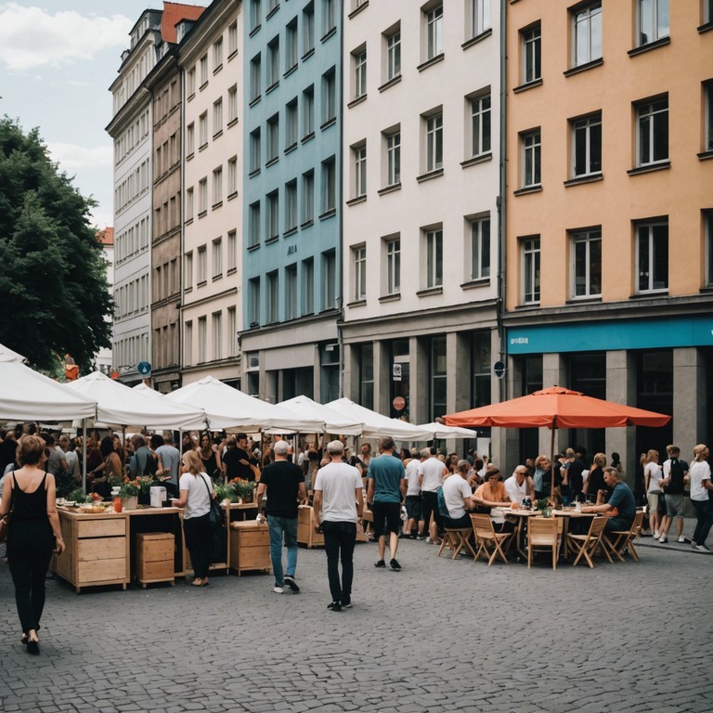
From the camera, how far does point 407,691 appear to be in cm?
870

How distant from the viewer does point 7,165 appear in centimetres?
4169

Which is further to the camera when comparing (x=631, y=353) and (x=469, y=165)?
(x=469, y=165)

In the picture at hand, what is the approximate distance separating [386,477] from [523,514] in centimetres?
238

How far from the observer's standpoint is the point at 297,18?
46406mm

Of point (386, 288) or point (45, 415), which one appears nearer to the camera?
point (45, 415)

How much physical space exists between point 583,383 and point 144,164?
4917 centimetres

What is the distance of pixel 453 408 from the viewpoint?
33.2 metres

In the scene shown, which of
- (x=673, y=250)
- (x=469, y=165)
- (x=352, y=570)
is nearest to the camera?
(x=352, y=570)

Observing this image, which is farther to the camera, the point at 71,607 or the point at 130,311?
the point at 130,311

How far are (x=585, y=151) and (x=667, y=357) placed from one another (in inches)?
252

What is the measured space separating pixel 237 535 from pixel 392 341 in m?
22.0

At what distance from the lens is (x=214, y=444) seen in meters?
41.3

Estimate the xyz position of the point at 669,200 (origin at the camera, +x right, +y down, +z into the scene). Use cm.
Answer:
(759, -379, 2703)

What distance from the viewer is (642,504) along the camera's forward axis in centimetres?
2714

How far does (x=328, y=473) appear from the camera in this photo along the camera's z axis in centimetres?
1325

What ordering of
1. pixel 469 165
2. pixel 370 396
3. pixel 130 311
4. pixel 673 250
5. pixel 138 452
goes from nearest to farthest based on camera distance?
pixel 138 452 < pixel 673 250 < pixel 469 165 < pixel 370 396 < pixel 130 311

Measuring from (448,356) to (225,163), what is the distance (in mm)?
25076

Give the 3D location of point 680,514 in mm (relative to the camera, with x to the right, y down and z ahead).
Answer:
(6075, 2972, 20953)

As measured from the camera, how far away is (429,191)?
116 ft

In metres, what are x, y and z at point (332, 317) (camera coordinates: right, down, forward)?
(-0.88, -1.47, 41.56)

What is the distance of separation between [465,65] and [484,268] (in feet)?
20.4

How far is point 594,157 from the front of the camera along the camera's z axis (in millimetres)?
29500
